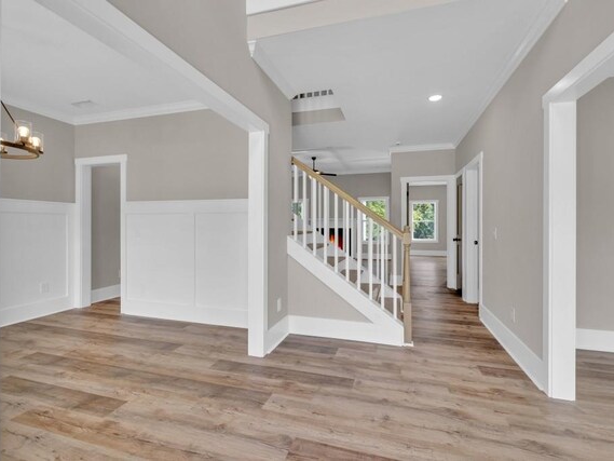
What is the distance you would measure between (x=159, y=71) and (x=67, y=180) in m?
3.51

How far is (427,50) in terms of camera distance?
249 centimetres

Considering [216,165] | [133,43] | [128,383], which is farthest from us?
[216,165]

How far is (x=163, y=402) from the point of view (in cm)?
208

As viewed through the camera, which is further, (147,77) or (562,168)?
(147,77)

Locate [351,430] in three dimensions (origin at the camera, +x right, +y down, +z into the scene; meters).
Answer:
(0.25, 1.12, 1.77)

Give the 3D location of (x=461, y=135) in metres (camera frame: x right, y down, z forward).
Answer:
(2.28, -1.40, 4.60)

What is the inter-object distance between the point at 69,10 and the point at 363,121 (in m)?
3.50

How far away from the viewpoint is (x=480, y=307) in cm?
368

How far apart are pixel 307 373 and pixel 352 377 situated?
349mm

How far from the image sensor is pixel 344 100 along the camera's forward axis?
11.5 ft

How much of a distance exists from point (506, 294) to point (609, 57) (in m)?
2.01

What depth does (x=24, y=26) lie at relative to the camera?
2.31 m

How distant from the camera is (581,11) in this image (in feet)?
5.55

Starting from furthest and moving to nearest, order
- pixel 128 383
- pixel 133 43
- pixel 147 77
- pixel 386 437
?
pixel 147 77 → pixel 128 383 → pixel 386 437 → pixel 133 43

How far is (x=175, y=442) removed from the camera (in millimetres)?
1700

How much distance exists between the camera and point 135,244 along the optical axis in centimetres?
398

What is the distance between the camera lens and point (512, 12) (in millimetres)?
2033

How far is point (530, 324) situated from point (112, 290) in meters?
5.28

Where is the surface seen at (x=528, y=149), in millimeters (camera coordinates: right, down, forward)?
(1682, -615, 2361)

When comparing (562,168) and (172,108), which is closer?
(562,168)

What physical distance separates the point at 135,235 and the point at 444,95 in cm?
395
